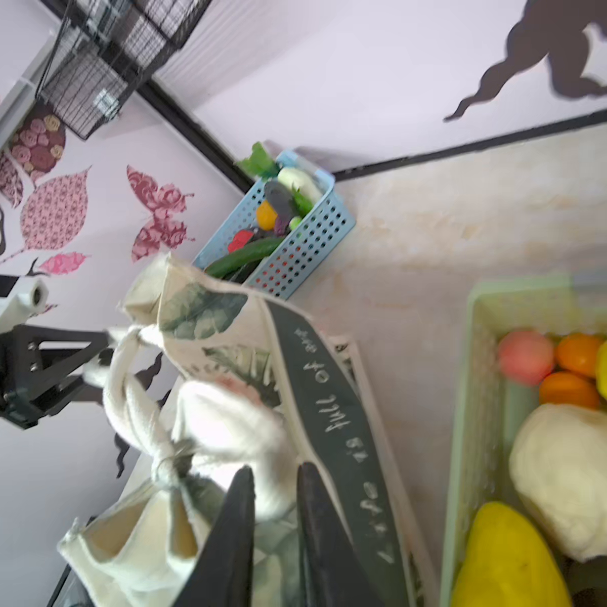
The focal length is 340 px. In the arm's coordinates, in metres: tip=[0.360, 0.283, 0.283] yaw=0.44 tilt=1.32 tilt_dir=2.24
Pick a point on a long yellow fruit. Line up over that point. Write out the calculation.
Long yellow fruit: pixel (508, 574)
Spot straight below the gripper: (479, 558)
Gap right in the image ≈ 0.011 m
Gap up in the image ≈ -0.007 m
Image right, in the arm's axes = (cos(yaw), sin(yaw)) = (cos(0.44), sin(0.44)) = (0.905, 0.426)
Image up, in the arm's axes = (-sin(yaw), cos(yaw)) = (-0.426, 0.905)
Move = gap right * image right + gap up * image up = 0.011 * (0.905, 0.426) + (-0.007) * (-0.426, 0.905) = (0.013, -0.002) m
New position = tip + move = (0.360, 0.283) + (0.013, -0.002) = (0.373, 0.281) m
Distance to move = sqrt(0.013^2 + (-0.002)^2) = 0.013 m
Lined up before the move (within 0.02 m)? 0.013 < 0.02, so yes
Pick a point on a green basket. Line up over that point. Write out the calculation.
Green basket: pixel (603, 306)
Spot straight below the gripper: (479, 558)
Gap right in the image ≈ 0.122 m
Gap up in the image ≈ 0.121 m
Image right, in the arm's axes = (cos(yaw), sin(yaw)) = (cos(0.44), sin(0.44)) = (0.905, 0.426)
Image up, in the arm's axes = (-sin(yaw), cos(yaw)) = (-0.426, 0.905)
Move = gap right * image right + gap up * image up = 0.122 * (0.905, 0.426) + 0.121 * (-0.426, 0.905) = (0.059, 0.161) m
New position = tip + move = (0.360, 0.283) + (0.059, 0.161) = (0.419, 0.444) m
Distance to move = sqrt(0.059^2 + 0.161^2) = 0.171 m
Lined up before the move (within 0.02 m)? 0.171 >= 0.02, so no
